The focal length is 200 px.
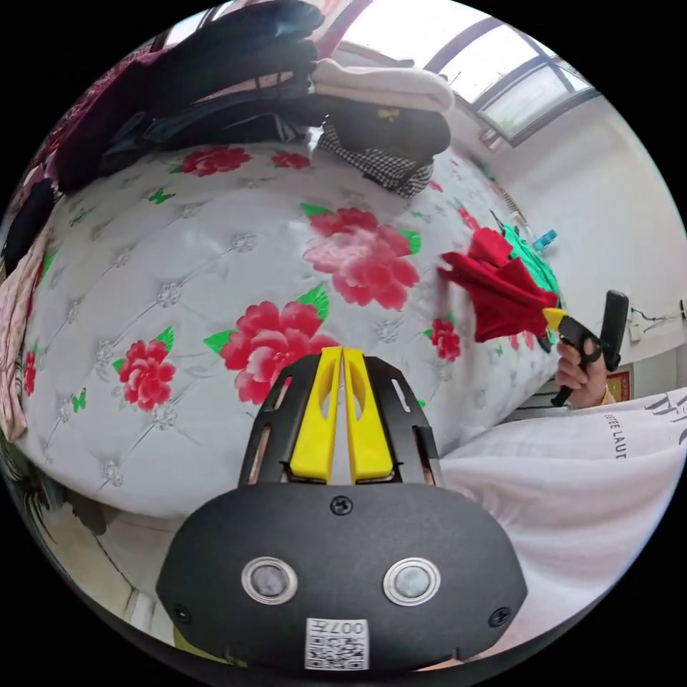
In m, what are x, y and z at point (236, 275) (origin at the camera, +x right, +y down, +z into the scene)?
(-0.153, -0.103, 0.246)

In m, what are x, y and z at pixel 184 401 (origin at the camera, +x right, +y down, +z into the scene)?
(-0.195, 0.064, 0.192)

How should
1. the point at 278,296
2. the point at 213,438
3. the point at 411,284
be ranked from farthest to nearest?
the point at 411,284 > the point at 278,296 > the point at 213,438

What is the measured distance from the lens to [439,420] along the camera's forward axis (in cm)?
30.7

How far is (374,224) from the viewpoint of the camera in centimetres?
35.5

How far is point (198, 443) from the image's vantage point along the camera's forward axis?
18.7cm

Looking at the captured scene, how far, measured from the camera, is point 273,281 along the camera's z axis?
0.863ft

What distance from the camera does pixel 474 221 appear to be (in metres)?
0.57

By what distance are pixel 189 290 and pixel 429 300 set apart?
0.39 m

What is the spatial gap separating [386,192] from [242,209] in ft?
1.10

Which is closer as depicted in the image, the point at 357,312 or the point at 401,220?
the point at 357,312

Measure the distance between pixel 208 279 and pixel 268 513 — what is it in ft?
0.95

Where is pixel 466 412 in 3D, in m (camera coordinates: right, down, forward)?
(0.235, 0.123, 0.339)

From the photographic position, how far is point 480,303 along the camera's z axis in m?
0.36

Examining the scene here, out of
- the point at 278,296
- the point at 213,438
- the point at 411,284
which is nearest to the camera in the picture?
the point at 213,438

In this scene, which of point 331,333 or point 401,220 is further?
point 401,220

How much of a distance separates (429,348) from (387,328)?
89mm

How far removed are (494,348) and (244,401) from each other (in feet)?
1.73

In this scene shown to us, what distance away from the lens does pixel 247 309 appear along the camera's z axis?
244mm

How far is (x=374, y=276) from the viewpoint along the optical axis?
322 millimetres

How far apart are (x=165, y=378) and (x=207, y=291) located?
0.13m

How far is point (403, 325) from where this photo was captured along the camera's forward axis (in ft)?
1.05
